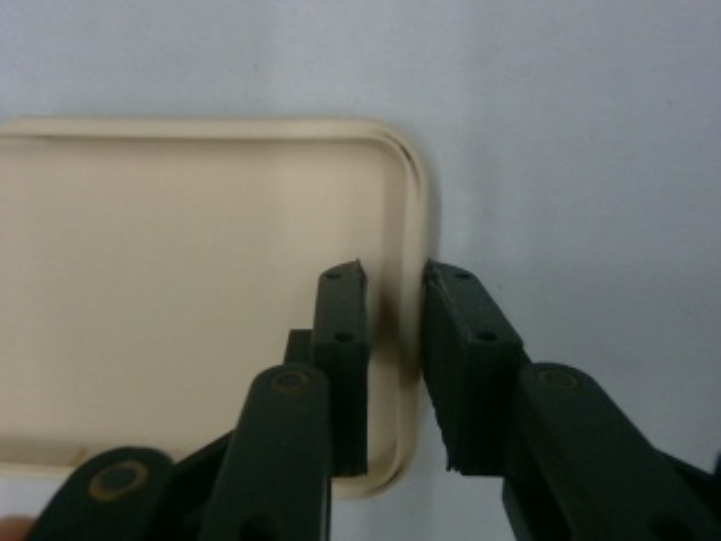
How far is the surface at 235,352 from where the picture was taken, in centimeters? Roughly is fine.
12
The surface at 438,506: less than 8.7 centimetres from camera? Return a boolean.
false
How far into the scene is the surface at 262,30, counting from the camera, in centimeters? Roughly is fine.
11
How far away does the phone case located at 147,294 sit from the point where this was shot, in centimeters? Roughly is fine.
12
